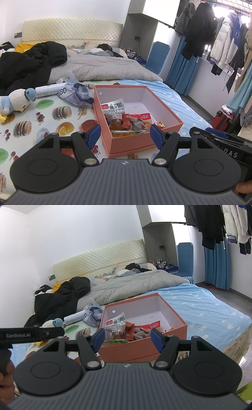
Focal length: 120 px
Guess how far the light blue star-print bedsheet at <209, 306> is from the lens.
0.58 m

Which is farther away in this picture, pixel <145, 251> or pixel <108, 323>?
Pixel <145, 251>

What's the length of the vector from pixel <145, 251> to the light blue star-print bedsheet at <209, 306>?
1.79 m

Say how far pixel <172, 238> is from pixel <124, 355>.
2.00 m

